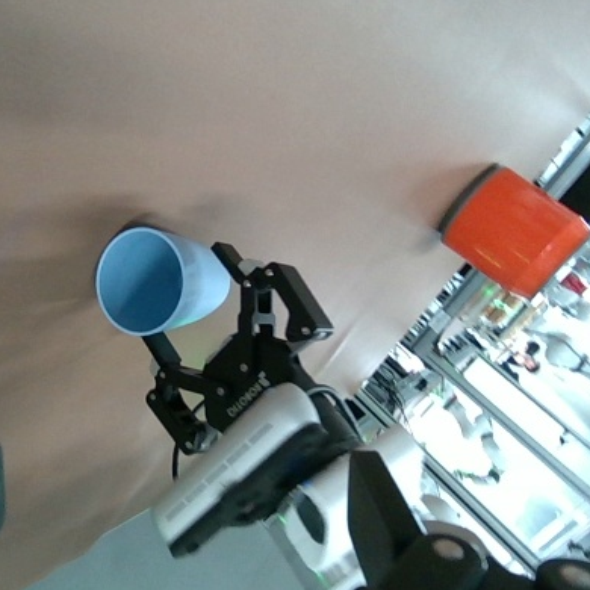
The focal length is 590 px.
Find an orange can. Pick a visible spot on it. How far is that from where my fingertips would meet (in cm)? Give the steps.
Where the fingertips would meet: at (176, 482), depth ≈ 16.4 cm
Orange can: at (503, 224), depth ≈ 104.4 cm
Ahead = object depth - fingertip depth = 104.4 - 16.4 = 88.0 cm
Right of the fingertips ≈ 52.8 cm
Down from the fingertips ≈ -12.7 cm
Distance = √(ahead² + right² + down²) = √(88.0² + 52.8² + (-12.7)²) = 103.4 cm
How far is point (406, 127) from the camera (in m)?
0.690
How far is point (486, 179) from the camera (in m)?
1.081
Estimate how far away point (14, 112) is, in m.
0.308
